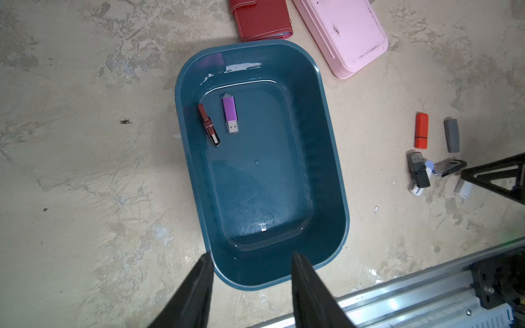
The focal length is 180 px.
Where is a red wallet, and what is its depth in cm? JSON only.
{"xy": [263, 21], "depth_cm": 25.1}
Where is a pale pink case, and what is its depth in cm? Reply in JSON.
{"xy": [347, 31], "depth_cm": 25.8}
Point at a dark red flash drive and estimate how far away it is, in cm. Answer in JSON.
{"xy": [210, 130], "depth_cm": 23.5}
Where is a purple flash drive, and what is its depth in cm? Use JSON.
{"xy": [230, 113], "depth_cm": 24.9}
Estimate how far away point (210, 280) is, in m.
0.090
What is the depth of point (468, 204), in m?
0.326
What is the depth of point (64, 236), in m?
0.221
